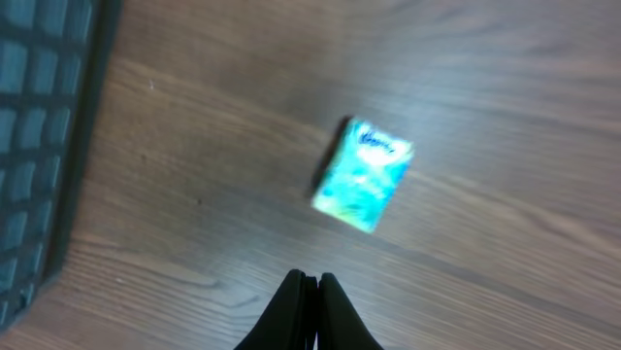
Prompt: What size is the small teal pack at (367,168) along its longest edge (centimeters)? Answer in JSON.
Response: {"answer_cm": 7}

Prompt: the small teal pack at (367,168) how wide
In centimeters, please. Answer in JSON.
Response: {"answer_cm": 5}

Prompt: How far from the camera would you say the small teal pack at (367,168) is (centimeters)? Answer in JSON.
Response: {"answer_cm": 23}

